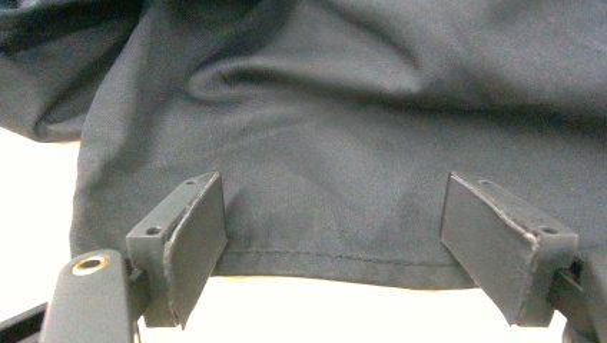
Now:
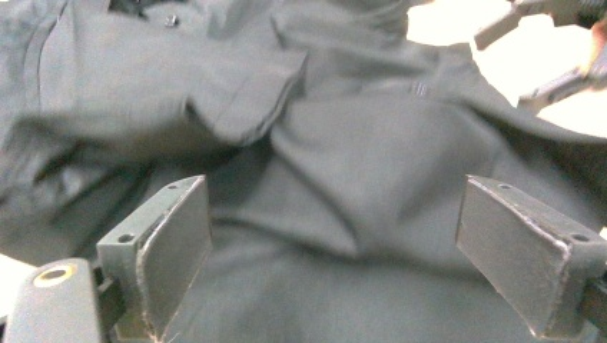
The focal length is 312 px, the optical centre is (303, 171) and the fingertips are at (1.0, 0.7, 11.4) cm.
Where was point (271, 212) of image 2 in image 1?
[297, 56]
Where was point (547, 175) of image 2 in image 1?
out of view
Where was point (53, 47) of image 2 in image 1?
out of view
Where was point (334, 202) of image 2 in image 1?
[384, 31]
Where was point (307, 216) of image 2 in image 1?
[345, 55]
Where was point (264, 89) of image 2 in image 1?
out of view
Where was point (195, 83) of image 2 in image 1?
out of view
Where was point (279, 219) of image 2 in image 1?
[308, 62]
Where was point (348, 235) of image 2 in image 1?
[405, 69]
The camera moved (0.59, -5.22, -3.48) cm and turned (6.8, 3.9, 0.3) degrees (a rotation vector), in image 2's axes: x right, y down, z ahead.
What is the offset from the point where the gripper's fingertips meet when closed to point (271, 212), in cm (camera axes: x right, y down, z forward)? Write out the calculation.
Match in image 1: (297, 56)
Lens distortion: small
With the camera's turn undone = (297, 56) rotated by (-6.8, -3.9, -0.3) degrees = (276, 96)
Parallax in y = 96 - 212 = -116 px
Pixels from centre = 96 - 171 = -75 px
Depth = (focal length * move down - pixels from centre * move ahead) / parallax = (312 * (-5.22) - (-75) * (-3.48)) / (-116) = (-1628.64 - 261) / (-116) = -1889.64 / (-116) = 16.3 cm
Right of the camera = (x - centre x) * depth / focal length = (271 - 303) * 16.3 / 312 = -1.7 cm
Down from the camera = (y - centre y) * depth / focal length = (212 - 171) * 16.3 / 312 = 2.1 cm
From the fingertips = (right, down, depth) - fingertips = (-1.7, 2.1, 16.3) - (1.0, 0.7, 11.4) = (-2.7, 1.4, 4.9) cm
Would closing now pinch that exact spot? no
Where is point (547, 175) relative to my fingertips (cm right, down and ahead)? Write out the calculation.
Match in image 1: out of view, so can't triangulate
Estimated depth ~ 18.1 cm
Right of the camera = (x - centre x) * depth / focal length = (547 - 303) * 18.1 / 312 = 14.2 cm
Down from the camera = (y - centre y) * depth / focal length = (175 - 171) * 18.1 / 312 = 0.2 cm
From the fingertips = (right, down, depth) - fingertips = (14.2, 0.2, 18.1) - (1.0, 0.7, 11.4) = (13.2, -0.5, 6.7) cm
Would closing now pinch that exact spot? no
